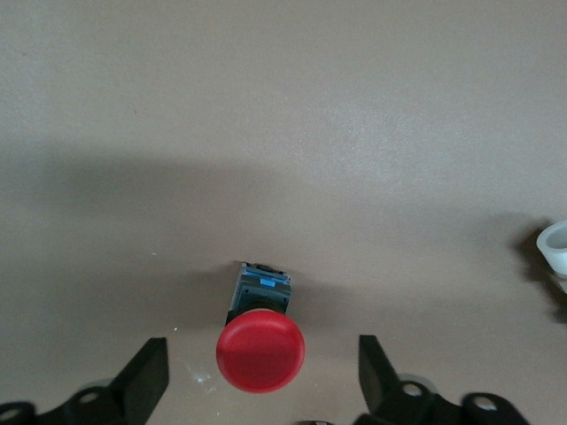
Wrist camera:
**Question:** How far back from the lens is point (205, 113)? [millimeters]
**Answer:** ~199 millimeters

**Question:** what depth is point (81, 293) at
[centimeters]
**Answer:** ~20.8 centimeters

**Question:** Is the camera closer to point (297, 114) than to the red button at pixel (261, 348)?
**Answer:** nope

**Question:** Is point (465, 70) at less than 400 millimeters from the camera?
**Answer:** yep

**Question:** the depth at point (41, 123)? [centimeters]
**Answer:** ~19.0 centimeters

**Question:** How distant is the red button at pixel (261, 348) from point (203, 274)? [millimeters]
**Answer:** ~84 millimeters

